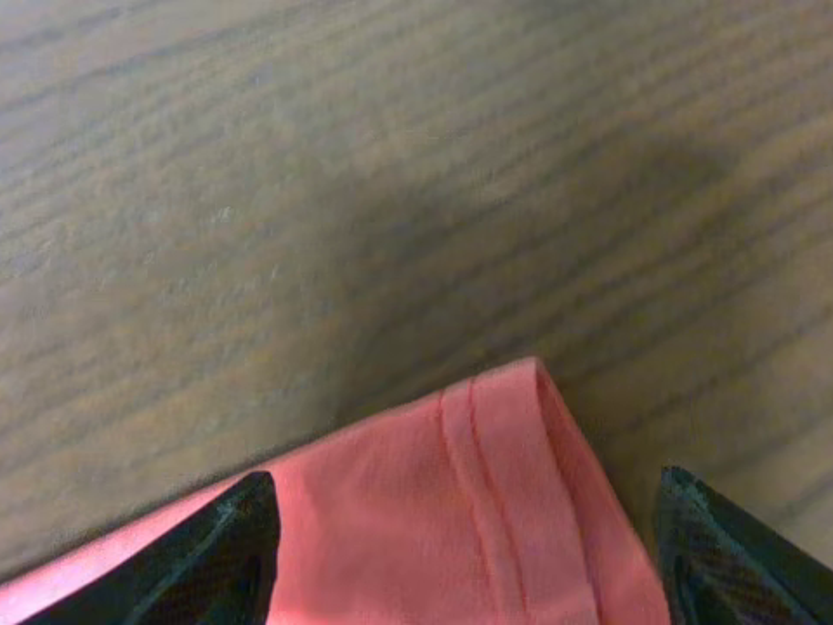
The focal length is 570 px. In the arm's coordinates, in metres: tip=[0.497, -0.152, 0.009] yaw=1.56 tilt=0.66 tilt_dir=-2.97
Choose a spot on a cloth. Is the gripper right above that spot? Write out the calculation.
Cloth: at (457, 526)
Going straight down, the gripper lands at: (470, 507)
Gap right in the image ≈ -0.003 m
Gap up in the image ≈ -0.004 m
Image right, in the arm's axes = (cos(yaw), sin(yaw)) = (cos(1.56), sin(1.56)) = (0.011, 1.000)
Image up, in the arm's axes = (-sin(yaw), cos(yaw)) = (-1.000, 0.011)
Move = gap right × image right + gap up × image up = -0.003 × (0.011, 1.000) + (-0.004) × (-1.000, 0.011) = (0.004, -0.003) m
New position = tip + move = (0.497, -0.152) + (0.004, -0.003) = (0.501, -0.155) m
Length of the move = √(0.004² + (-0.003)²) = 0.005 m
Lined up (within 0.02 m)? 0.005 < 0.02, so yes
